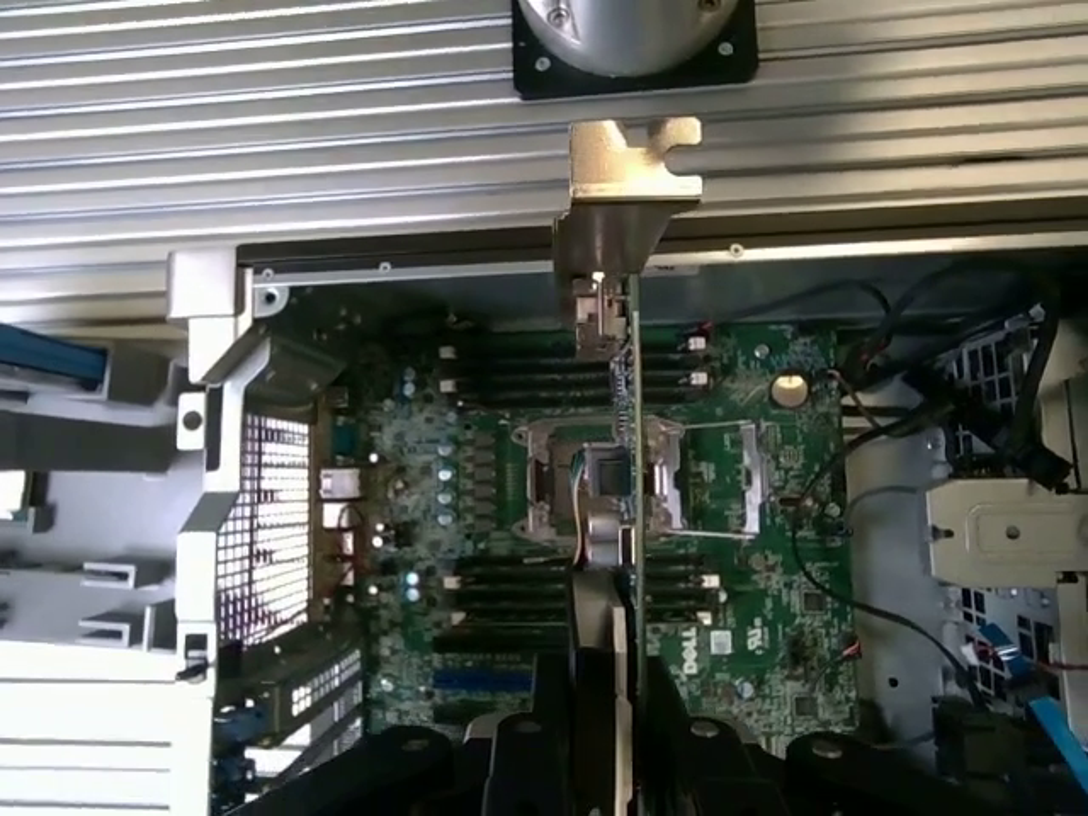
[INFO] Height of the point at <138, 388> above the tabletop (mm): 16
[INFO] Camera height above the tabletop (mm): 416
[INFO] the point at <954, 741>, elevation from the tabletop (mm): 68
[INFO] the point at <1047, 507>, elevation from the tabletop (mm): 95
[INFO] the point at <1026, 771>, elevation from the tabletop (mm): 79
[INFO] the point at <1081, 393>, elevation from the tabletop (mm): 94
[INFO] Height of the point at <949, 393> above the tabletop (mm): 34
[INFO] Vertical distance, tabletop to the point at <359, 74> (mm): 0
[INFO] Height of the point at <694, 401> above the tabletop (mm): 18
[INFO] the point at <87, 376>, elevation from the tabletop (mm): 49
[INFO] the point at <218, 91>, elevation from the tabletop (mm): 0
